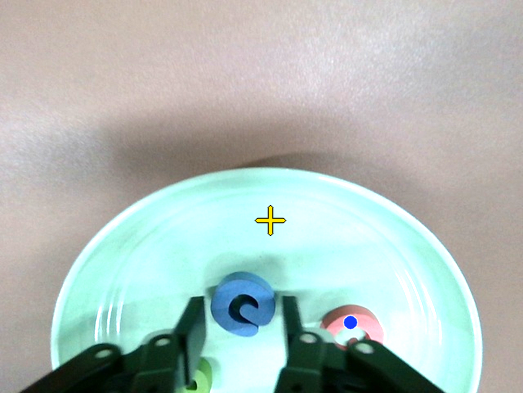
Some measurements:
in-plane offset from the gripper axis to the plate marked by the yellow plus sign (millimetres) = right 14 / up 50
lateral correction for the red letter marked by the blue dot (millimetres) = right 54
